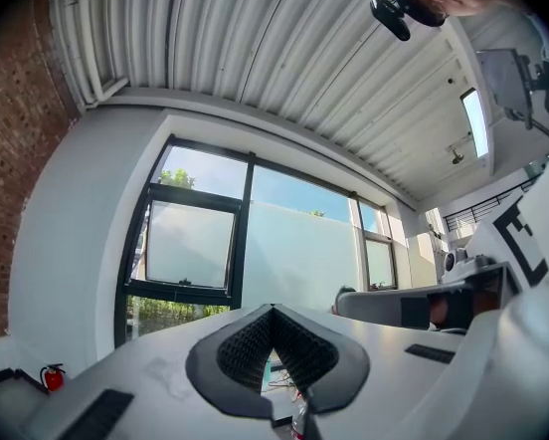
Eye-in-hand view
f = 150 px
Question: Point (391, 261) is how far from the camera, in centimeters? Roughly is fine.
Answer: That's 222 cm.

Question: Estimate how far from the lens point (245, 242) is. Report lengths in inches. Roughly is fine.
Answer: 50 in or so.

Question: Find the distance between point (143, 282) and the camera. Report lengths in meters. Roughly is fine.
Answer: Looks like 0.86 m.

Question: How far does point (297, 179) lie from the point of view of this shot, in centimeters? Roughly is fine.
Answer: Its depth is about 194 cm.

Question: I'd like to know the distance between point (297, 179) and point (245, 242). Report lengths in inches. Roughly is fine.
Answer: It's about 45 in.

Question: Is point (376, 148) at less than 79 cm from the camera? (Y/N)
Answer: N

